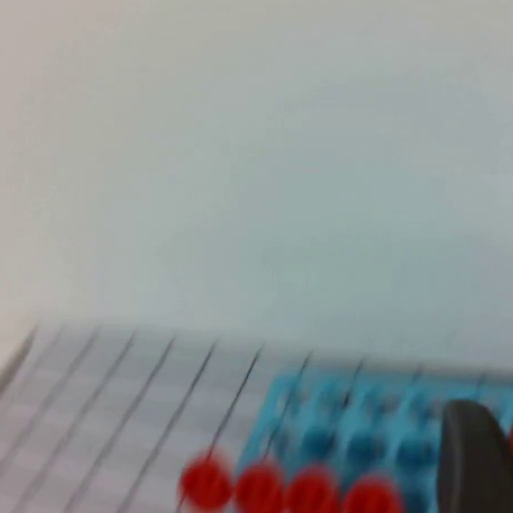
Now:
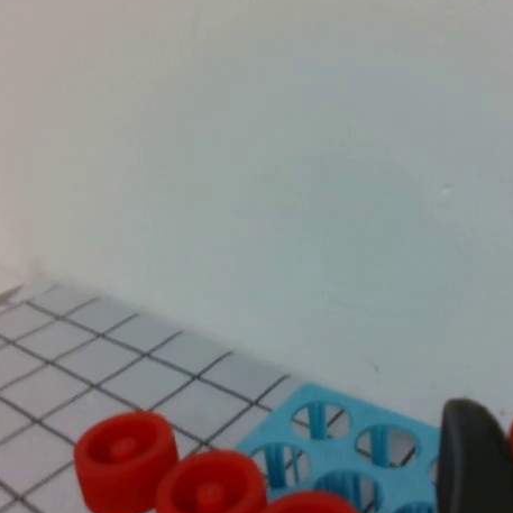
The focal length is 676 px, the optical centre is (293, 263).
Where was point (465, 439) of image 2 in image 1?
on the gripper
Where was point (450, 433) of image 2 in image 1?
on the gripper
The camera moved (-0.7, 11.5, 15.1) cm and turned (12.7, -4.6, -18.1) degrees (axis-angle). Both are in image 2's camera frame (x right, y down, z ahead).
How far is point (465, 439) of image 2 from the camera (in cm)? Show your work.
Match in image 1: it moves with the camera, so can't triangulate
Estimated depth ≈ 9.7 cm
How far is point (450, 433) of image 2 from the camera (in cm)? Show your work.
Match in image 1: it moves with the camera, so can't triangulate
Estimated depth ≈ 10.1 cm
